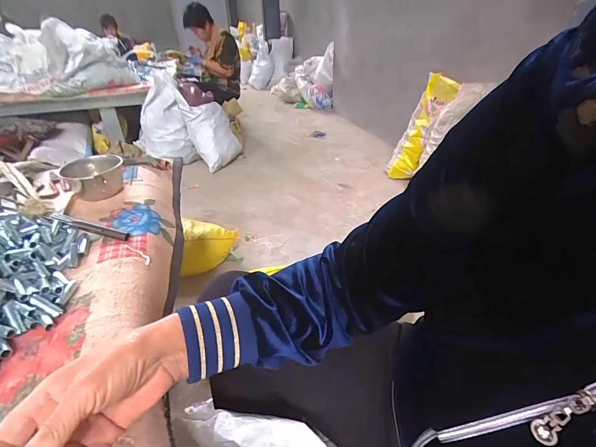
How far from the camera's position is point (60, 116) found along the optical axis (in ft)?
7.047

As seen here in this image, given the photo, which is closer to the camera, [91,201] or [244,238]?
[91,201]

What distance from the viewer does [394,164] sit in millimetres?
1943

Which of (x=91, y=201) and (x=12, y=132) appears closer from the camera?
(x=91, y=201)

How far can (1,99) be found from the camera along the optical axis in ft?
6.232

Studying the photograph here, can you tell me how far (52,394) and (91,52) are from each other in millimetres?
2451

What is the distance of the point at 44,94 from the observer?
1.971 meters

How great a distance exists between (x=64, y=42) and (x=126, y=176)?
1.748m

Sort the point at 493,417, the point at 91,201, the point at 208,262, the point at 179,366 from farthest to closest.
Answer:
1. the point at 208,262
2. the point at 91,201
3. the point at 179,366
4. the point at 493,417

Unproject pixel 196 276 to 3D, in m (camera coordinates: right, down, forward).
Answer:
(-0.389, 0.202, 1.242)

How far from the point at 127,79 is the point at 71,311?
2.354 m

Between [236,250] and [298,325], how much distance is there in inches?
43.67

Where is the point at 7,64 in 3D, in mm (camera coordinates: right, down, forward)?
(-1836, -1003, 2039)

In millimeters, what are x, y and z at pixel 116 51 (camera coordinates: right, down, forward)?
(-1279, -1211, 2275)

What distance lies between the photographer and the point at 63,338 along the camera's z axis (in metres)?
0.389

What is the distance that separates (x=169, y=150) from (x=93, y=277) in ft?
6.013

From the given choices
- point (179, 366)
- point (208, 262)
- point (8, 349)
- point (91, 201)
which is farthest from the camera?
point (208, 262)

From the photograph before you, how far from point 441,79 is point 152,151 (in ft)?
5.957

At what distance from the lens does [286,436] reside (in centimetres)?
39.7

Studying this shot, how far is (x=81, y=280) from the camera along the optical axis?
1.547 ft

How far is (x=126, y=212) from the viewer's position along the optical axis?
63.8cm

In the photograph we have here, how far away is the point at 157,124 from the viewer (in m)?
2.015

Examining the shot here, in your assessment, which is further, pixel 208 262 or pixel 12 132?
pixel 12 132
